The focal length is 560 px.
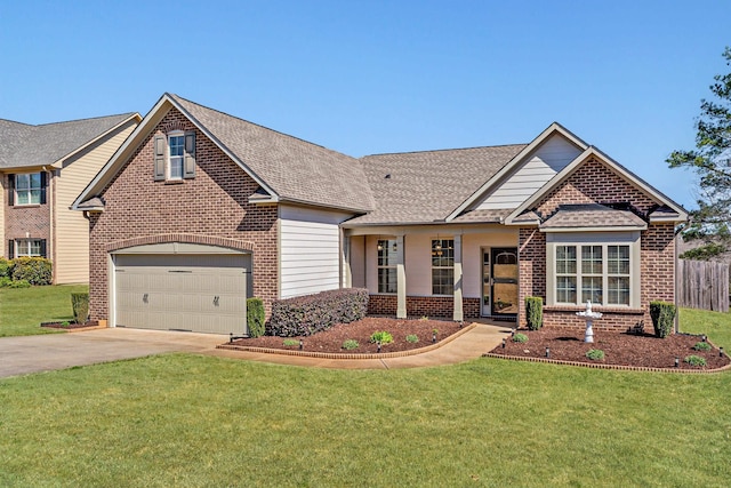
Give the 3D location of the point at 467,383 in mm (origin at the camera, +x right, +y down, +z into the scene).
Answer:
(1820, 2481, 10000)

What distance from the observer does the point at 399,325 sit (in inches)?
644

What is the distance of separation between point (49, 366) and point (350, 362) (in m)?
6.13

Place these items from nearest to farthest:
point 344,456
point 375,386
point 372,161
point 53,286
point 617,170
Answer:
point 344,456
point 375,386
point 617,170
point 372,161
point 53,286

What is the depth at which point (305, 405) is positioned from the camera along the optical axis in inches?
341

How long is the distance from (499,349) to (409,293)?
6.81 meters

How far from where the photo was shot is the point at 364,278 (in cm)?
2011

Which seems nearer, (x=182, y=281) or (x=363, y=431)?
(x=363, y=431)

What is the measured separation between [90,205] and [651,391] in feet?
52.8

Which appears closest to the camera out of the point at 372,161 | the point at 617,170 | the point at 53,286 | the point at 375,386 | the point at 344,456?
the point at 344,456

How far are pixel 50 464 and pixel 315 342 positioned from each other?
7.62m

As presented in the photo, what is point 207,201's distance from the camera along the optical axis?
16.0 metres

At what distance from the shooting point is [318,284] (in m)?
17.1

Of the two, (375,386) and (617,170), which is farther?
(617,170)

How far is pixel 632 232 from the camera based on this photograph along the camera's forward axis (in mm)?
14438

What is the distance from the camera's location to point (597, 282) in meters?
14.9

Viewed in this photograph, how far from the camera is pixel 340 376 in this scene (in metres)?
10.5

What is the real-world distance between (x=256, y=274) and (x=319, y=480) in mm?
9741

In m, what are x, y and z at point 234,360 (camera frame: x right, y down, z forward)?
(-2.80, 2.49, 12.01)

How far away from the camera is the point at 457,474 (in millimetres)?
6094

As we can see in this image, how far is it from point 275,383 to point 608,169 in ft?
35.2

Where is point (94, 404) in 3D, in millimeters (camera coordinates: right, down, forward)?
(-4196, 2473, 8688)

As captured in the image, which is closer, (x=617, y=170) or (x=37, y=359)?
(x=37, y=359)
